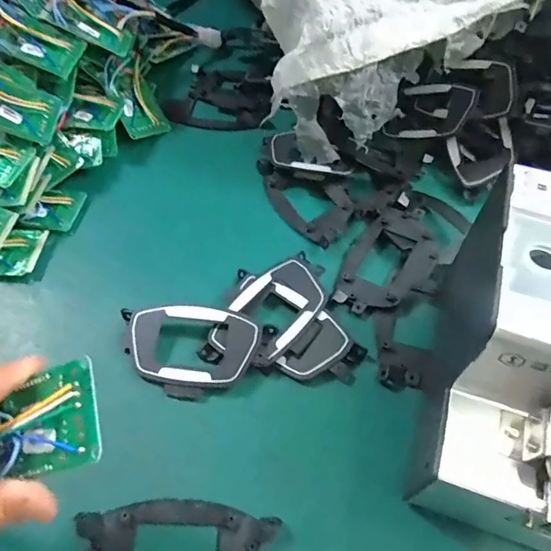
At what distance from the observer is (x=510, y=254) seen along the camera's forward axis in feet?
0.805

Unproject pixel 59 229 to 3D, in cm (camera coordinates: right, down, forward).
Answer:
(-19.8, -4.3, 42.9)

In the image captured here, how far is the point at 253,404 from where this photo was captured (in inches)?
13.68

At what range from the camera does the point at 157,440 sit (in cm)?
33.1

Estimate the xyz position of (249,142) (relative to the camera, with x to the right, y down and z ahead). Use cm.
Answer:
(-2.8, -14.2, 50.1)

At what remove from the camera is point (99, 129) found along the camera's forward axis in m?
0.462

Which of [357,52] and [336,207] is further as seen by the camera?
[336,207]

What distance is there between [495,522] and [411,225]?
238 millimetres

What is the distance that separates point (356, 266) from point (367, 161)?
111 mm

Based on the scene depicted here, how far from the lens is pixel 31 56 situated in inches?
17.15

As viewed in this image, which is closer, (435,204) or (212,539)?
(212,539)

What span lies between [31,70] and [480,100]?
0.435m

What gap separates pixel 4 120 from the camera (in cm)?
42.3

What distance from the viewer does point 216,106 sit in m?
0.538

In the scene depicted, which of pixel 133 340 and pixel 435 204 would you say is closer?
pixel 133 340

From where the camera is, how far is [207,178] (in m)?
0.467

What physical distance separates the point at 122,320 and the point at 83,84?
0.938 feet

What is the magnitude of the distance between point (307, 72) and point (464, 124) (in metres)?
0.175

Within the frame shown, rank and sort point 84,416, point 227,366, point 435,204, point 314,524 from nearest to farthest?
point 84,416 → point 314,524 → point 227,366 → point 435,204

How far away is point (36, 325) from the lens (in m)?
0.375

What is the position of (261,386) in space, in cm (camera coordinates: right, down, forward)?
(-1.0, 8.4, 35.2)

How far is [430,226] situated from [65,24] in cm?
39.7

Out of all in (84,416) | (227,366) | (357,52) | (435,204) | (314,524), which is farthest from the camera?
(435,204)
